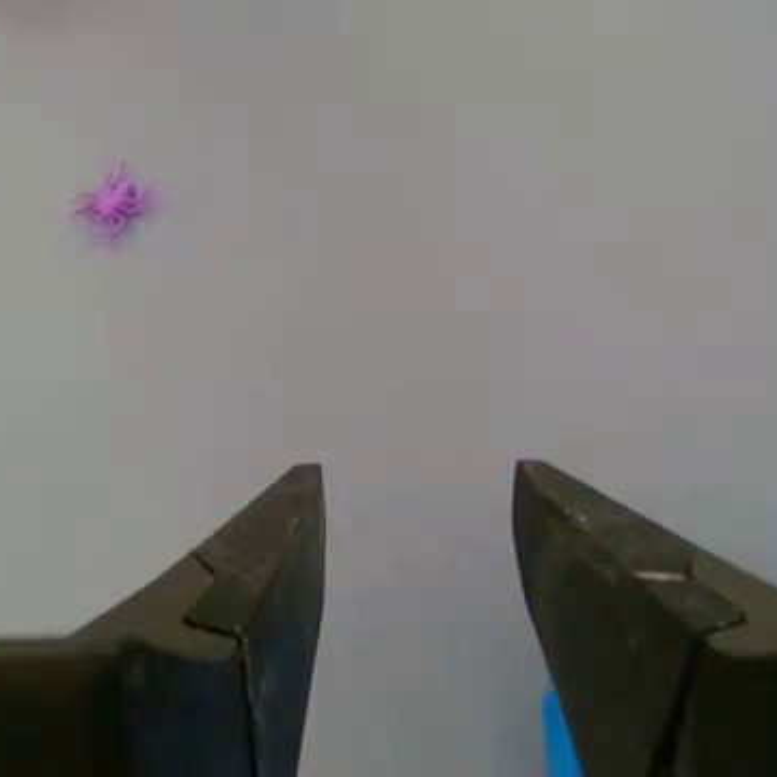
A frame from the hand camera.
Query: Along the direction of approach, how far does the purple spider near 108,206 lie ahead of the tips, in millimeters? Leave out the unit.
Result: 176
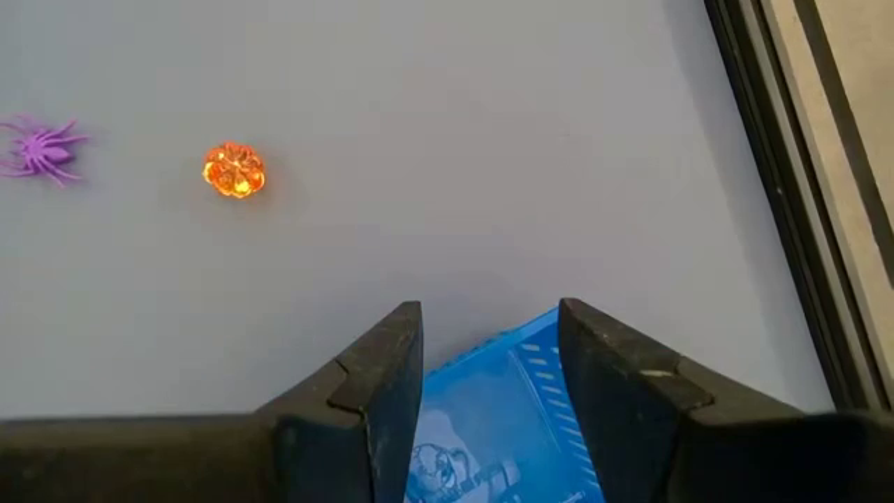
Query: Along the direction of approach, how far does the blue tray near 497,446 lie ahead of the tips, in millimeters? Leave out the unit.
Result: 67
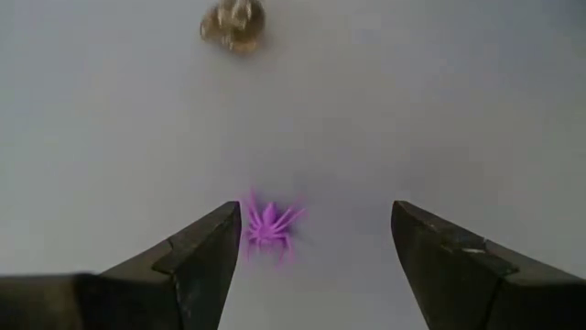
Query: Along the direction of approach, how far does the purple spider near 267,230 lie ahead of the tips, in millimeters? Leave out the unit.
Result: 12
